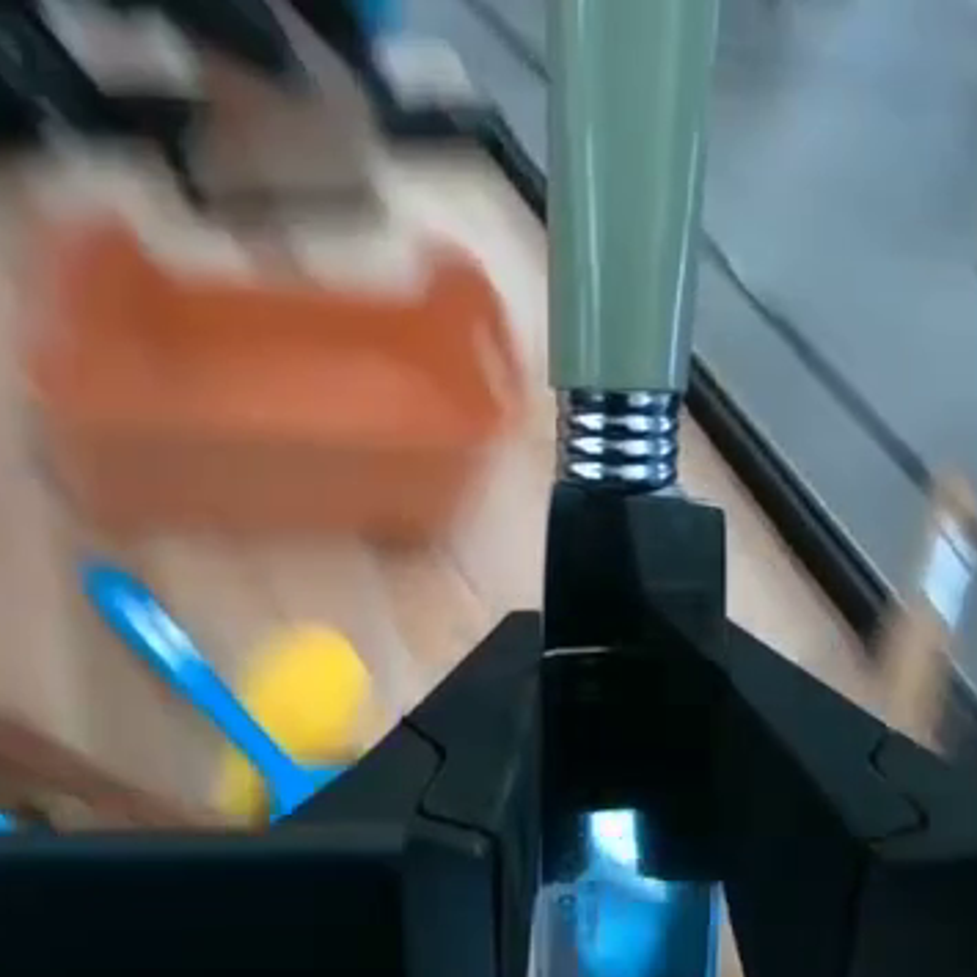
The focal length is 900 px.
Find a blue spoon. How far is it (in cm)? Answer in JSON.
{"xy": [127, 604], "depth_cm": 35.1}
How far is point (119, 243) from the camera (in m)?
0.424
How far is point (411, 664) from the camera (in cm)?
38.2
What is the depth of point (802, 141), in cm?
330.3
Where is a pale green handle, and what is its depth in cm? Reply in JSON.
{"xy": [634, 45], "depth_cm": 7.9}
